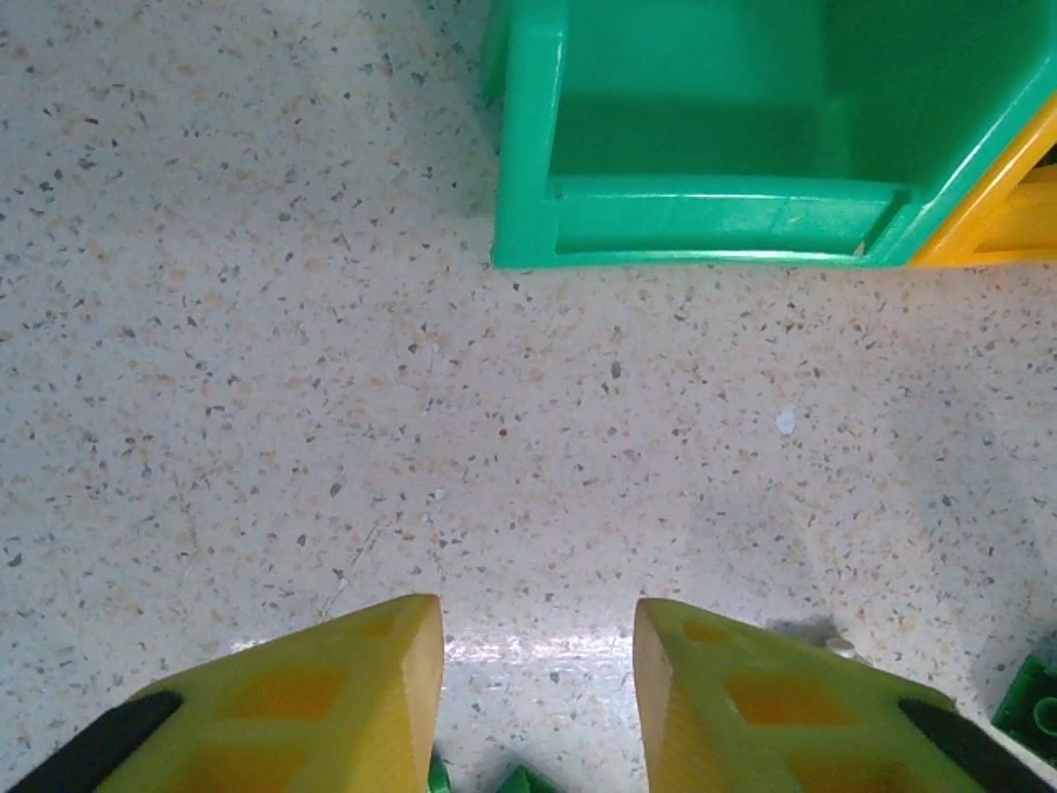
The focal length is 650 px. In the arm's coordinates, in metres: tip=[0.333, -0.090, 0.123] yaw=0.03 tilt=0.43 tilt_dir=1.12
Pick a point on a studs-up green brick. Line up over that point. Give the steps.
Studs-up green brick: pixel (1026, 717)
Going straight down, the gripper lands at: (467, 471)
Offset right in the image ≈ 0.213 m
Offset up in the image ≈ -0.105 m
Image right, in the arm's axes = (cos(yaw), sin(yaw)) = (cos(0.03), sin(0.03)) = (1.000, 0.030)
Image up, in the arm's axes = (-sin(yaw), cos(yaw)) = (-0.030, 1.000)
Move = offset right × image right + offset up × image up = 0.213 × (1.000, 0.030) + (-0.105) × (-0.030, 1.000) = (0.216, -0.099) m
Target = tip + move = (0.333, -0.090) + (0.216, -0.099) = (0.549, -0.189) m
Distance to move = √(0.216² + (-0.099)²) = 0.238 m
Lined up before the move (within 0.02 m)? 0.238 ≥ 0.02, so no
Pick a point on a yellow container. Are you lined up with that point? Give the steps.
Yellow container: pixel (1003, 223)
Going straight down, the gripper lands at: (467, 471)
Offset right in the image ≈ 0.146 m
Offset up in the image ≈ 0.073 m
Image right, in the arm's axes = (cos(yaw), sin(yaw)) = (cos(0.03), sin(0.03)) = (1.000, 0.030)
Image up, in the arm's axes = (-sin(yaw), cos(yaw)) = (-0.030, 1.000)
Move = offset right × image right + offset up × image up = 0.146 × (1.000, 0.030) + 0.073 × (-0.030, 1.000) = (0.144, 0.077) m
Target = tip + move = (0.333, -0.090) + (0.144, 0.077) = (0.477, -0.013) m
Distance to move = √(0.144² + 0.077²) = 0.163 m
Lined up (within 0.02 m)? 0.163 ≥ 0.02, so no
